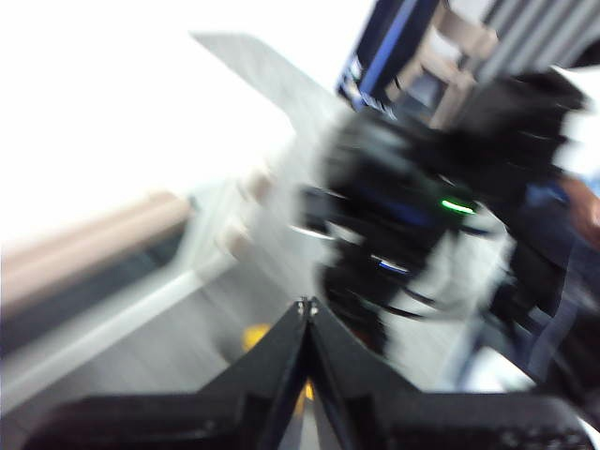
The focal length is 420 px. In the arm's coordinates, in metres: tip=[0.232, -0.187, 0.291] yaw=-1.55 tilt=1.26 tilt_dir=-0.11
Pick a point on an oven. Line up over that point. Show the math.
Oven: pixel (104, 254)
Where the gripper would land: (232, 449)
Offset right in the image: about -0.081 m
Offset up in the image: about 0.090 m
Image right, in the arm's axes = (cos(yaw), sin(yaw)) = (cos(-1.55), sin(-1.55)) = (0.021, -1.000)
Image up, in the arm's axes = (-sin(yaw), cos(yaw)) = (1.000, 0.021)
Move = offset right * image right + offset up * image up = -0.081 * (0.021, -1.000) + 0.090 * (1.000, 0.021) = (0.088, 0.083) m
Target = tip + move = (0.232, -0.187) + (0.088, 0.083) = (0.320, -0.104) m
Length of the move = sqrt(0.088^2 + 0.083^2) = 0.121 m
Lined up before the move (within 0.02 m)? 0.121 >= 0.02, so no
